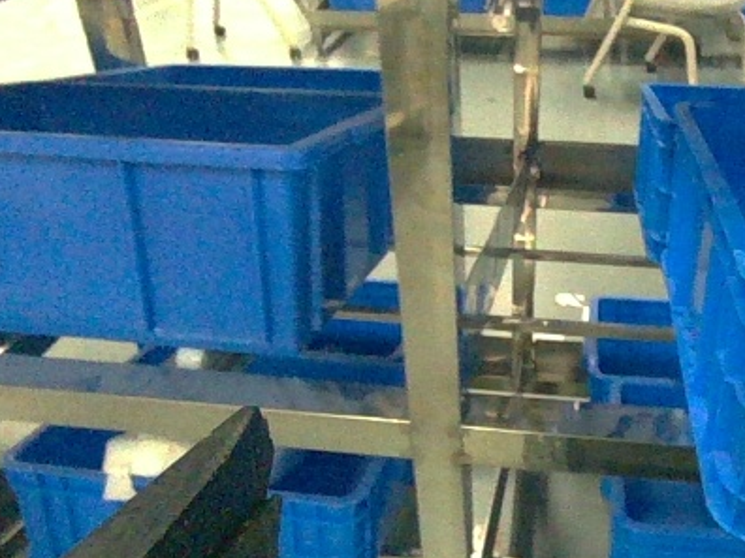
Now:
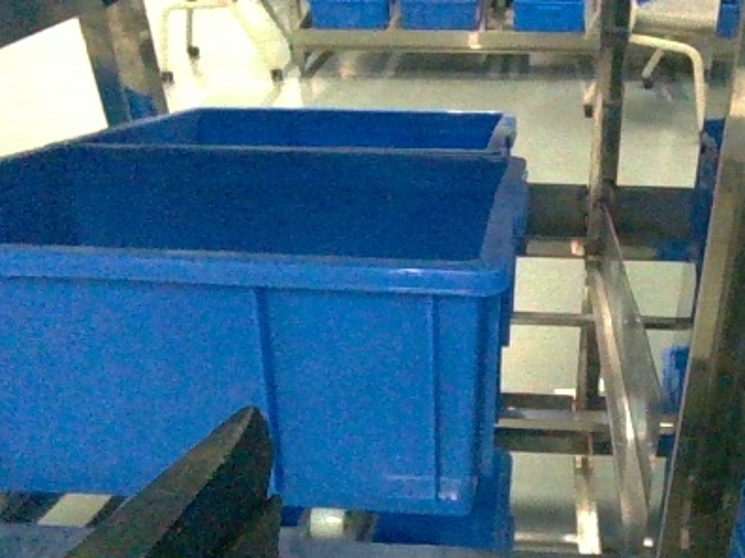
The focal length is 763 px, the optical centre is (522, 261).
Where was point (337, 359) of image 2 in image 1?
[188, 222]
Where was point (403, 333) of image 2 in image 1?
[234, 201]
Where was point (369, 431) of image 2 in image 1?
[216, 282]
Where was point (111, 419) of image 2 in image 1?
[26, 270]
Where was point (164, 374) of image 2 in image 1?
[62, 233]
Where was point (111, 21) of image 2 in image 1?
out of view
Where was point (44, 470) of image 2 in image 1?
out of view
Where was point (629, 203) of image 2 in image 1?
[556, 158]
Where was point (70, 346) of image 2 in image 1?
out of view
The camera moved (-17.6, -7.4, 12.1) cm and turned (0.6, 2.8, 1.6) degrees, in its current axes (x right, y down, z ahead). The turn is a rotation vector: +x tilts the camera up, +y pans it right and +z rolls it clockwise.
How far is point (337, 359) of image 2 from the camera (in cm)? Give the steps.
In image 1: (188, 222)
Lens distortion: small
Corrected for the turn = (188, 222) rotated by (-0.6, -2.8, -1.6) degrees = (142, 239)
Parallax in x = 142 - 337 = -195 px
Pixels from centre = 142 - 522 = -380 px
Depth = (focal length · move right - pixels from centre · move ahead) / parallax = (763 · (-17.6) - (-380) · 12.1) / (-195) = (-13428.8 - (-4598)) / (-195) = -8830.8 / (-195) = 45.3 cm
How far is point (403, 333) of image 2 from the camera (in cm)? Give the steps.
In image 1: (234, 201)
Lens distortion: small
Corrected for the turn = (234, 201) rotated by (-0.6, -2.8, -1.6) degrees = (189, 217)
Parallax in x = 189 - 403 = -214 px
Pixels from centre = 189 - 522 = -333 px
Depth = (focal length · move right - pixels from centre · move ahead) / parallax = (763 · (-17.6) - (-333) · 12.1) / (-214) = (-13428.8 - (-4029.3)) / (-214) = -9399.5 / (-214) = 43.9 cm
